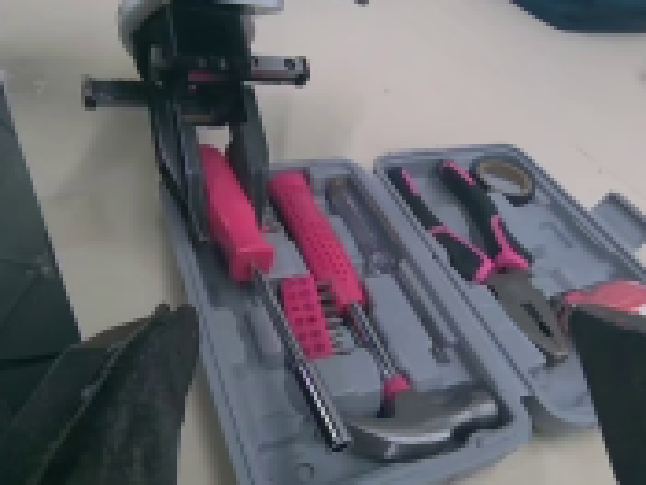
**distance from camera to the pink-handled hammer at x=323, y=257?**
26.5cm

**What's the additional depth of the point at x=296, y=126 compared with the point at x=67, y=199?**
9.4cm

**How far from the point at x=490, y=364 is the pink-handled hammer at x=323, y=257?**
9.3cm

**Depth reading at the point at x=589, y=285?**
29.0cm

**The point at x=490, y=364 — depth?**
23.3cm

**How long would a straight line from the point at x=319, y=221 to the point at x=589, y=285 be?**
15.4cm

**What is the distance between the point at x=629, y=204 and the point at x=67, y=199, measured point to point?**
32.8cm

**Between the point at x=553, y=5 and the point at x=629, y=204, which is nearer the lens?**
The point at x=629, y=204

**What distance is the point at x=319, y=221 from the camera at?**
28.4cm

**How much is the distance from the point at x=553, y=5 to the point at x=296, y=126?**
51.8cm

